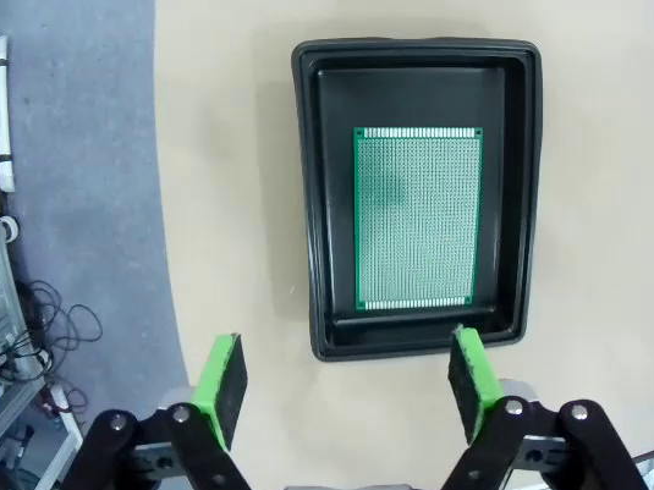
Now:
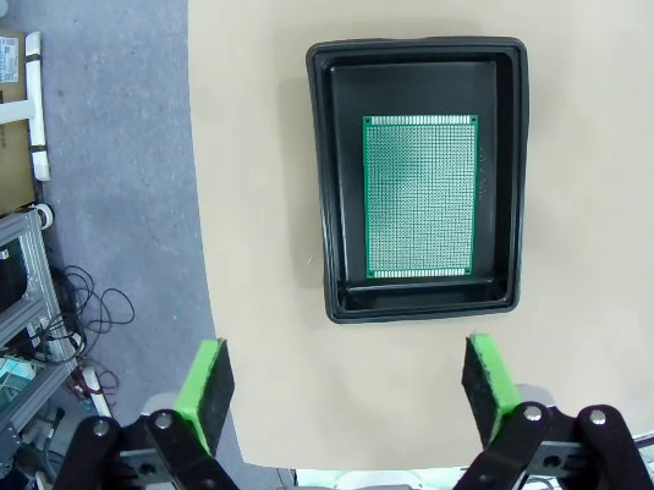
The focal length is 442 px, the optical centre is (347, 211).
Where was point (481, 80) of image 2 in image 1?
[486, 88]
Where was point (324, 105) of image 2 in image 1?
[311, 114]
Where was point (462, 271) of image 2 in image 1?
[462, 300]
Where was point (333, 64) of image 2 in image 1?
[320, 67]
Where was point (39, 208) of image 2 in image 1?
[4, 220]
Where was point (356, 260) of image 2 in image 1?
[344, 290]
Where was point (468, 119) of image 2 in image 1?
[473, 132]
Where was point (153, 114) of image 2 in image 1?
[120, 123]
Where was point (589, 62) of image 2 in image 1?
[600, 71]
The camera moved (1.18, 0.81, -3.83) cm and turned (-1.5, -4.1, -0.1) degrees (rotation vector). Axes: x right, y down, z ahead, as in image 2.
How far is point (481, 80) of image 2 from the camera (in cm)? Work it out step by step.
Match in image 1: (486, 88)
Lens distortion: too large to triangulate
Depth by eye ≈ 28.4 cm
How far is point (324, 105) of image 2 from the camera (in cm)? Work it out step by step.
Match in image 1: (311, 114)
Lens distortion: small
Corrected for the turn = (311, 114) rotated by (1.5, 4.1, 0.1) degrees = (343, 102)
Shift in x = 343 - 324 = 19 px
Pixels from centre = 343 - 347 = -4 px
Depth = (focal length · move right - pixels from centre · move ahead) / shift = (442 · 1.18 - (-4) · (-3.83)) / 19 = (521.56 - 15.32) / 19 = 506.24 / 19 = 26.6 cm
